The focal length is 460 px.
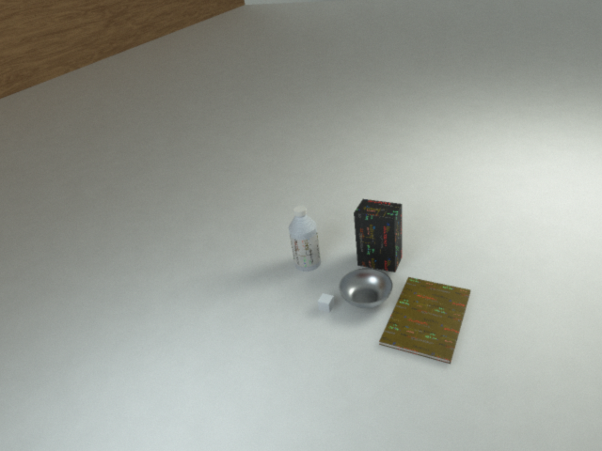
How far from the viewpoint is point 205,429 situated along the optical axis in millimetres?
843

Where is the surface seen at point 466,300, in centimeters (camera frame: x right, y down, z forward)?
(37.2, 16.9, 100.5)

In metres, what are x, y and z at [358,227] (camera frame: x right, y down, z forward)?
(0.141, 0.006, 1.101)

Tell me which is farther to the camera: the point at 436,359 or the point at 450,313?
the point at 450,313

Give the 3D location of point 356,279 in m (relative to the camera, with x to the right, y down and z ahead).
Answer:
(0.134, 0.131, 1.101)

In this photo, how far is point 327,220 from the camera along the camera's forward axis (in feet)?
4.49

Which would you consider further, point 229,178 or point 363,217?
point 229,178

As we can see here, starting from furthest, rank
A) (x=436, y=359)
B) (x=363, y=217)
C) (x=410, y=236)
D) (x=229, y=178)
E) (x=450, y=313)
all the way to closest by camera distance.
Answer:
1. (x=229, y=178)
2. (x=410, y=236)
3. (x=363, y=217)
4. (x=450, y=313)
5. (x=436, y=359)

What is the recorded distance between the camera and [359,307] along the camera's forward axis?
3.349 ft

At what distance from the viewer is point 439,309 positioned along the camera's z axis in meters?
0.99

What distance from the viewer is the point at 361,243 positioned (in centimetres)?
112.5

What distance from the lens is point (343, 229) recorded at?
131.6cm

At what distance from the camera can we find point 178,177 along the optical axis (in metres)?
1.74

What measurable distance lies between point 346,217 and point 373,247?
0.27 meters

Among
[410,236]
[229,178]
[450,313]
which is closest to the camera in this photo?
[450,313]

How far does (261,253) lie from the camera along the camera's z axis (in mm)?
1273

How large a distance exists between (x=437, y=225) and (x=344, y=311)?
417mm

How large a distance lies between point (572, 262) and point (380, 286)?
476mm

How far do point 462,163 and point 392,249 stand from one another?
2.094 ft

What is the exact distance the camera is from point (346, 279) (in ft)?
3.57

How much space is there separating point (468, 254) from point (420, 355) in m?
0.36

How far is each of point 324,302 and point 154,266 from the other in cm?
52.2
